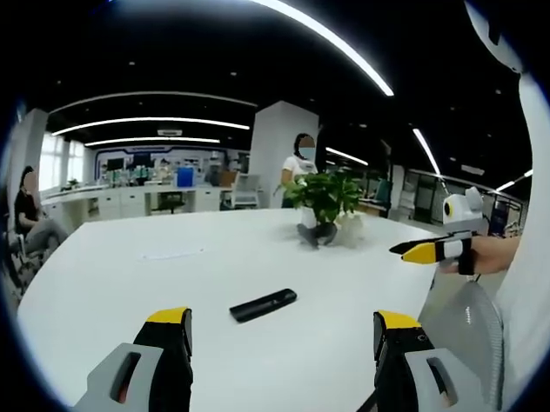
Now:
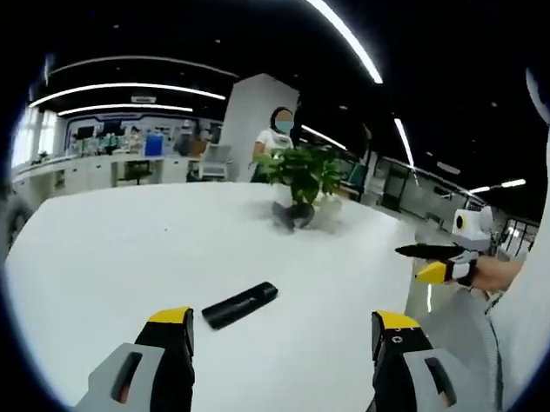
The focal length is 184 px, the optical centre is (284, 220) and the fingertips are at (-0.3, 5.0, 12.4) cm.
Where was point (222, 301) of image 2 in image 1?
[248, 302]
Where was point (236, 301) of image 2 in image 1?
[260, 302]
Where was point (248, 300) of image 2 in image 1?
[270, 301]
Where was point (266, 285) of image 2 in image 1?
[287, 291]
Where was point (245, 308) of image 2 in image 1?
[267, 308]
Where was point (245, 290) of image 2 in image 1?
[269, 294]
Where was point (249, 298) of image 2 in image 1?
[271, 300]
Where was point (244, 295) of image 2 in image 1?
[268, 298]
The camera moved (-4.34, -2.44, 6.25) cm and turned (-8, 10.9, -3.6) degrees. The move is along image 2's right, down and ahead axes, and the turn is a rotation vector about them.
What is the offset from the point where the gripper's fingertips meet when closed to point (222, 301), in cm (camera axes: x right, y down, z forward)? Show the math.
Match in image 1: (248, 302)
Lens distortion: significant, but it mostly cancels in the depth
Corrected for the turn = (248, 302) rotated by (8, -10.9, 3.6) degrees = (208, 273)
Shift in y = 273 - 301 = -28 px
Pixels from centre = 273 - 220 = 53 px
Depth = (focal length · move down - pixels from centre · move ahead) / shift = (184 · (-2.44) - 53 · 6.25) / (-28) = (-448.96 - 331.25) / (-28) = -780.21 / (-28) = 27.9 cm
Right of the camera ≈ -10.6 cm
Down from the camera ≈ 13.7 cm
Offset = (right, down, depth) - fingertips = (-10.6, 13.7, 27.9) - (-0.3, 5.0, 12.4) = (-10.3, 8.7, 15.5) cm
Between the fingers? no
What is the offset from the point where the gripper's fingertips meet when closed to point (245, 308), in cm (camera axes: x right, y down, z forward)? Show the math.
Match in image 1: (267, 308)
Lens distortion: small
Corrected for the turn = (267, 308) rotated by (8, -10.9, 3.6) degrees = (228, 279)
Shift in y = 279 - 308 = -29 px
Pixels from centre = 279 - 220 = 59 px
Depth = (focal length · move down - pixels from centre · move ahead) / shift = (184 · (-2.44) - 59 · 6.25) / (-29) = (-448.96 - 368.75) / (-29) = -817.71 / (-29) = 28.2 cm
Right of the camera ≈ -6.5 cm
Down from the camera ≈ 14.8 cm
Offset = (right, down, depth) - fingertips = (-6.5, 14.8, 28.2) - (-0.3, 5.0, 12.4) = (-6.2, 9.8, 15.8) cm
Between the fingers? no
